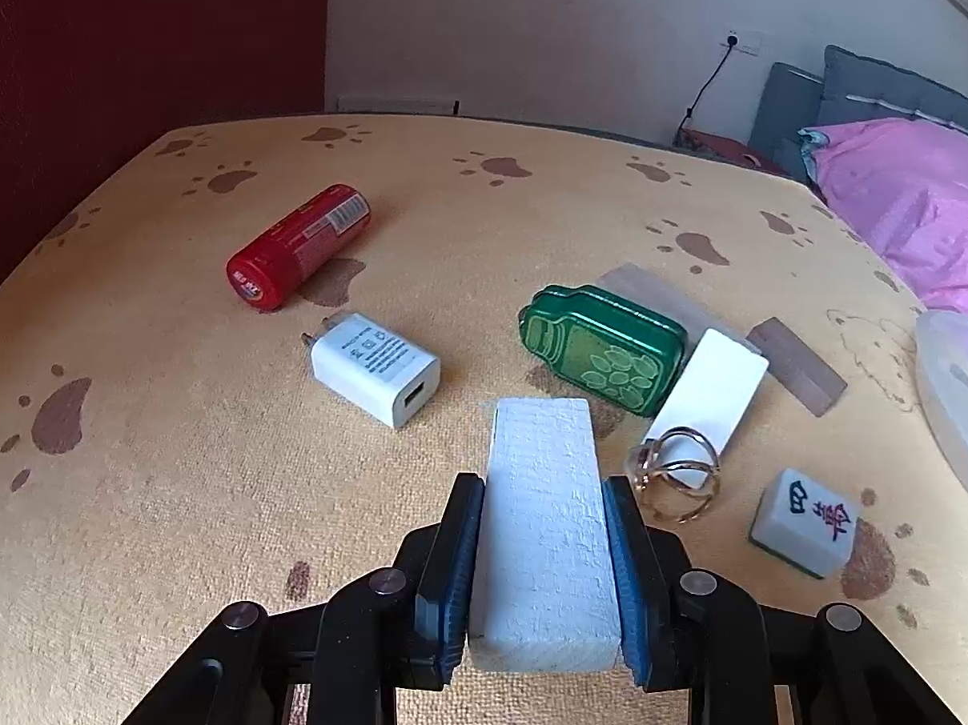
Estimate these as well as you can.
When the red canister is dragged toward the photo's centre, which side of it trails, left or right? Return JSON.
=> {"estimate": "left"}
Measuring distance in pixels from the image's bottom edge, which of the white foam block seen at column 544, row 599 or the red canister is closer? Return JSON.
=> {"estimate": "the white foam block"}
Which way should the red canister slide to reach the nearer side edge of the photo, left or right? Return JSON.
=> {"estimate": "left"}
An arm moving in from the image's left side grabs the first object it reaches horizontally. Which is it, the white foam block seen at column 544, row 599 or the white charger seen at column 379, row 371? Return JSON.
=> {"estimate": "the white charger"}
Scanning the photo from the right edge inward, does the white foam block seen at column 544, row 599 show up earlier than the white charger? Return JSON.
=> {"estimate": "yes"}
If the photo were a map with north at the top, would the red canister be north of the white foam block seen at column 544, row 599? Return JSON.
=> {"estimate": "yes"}
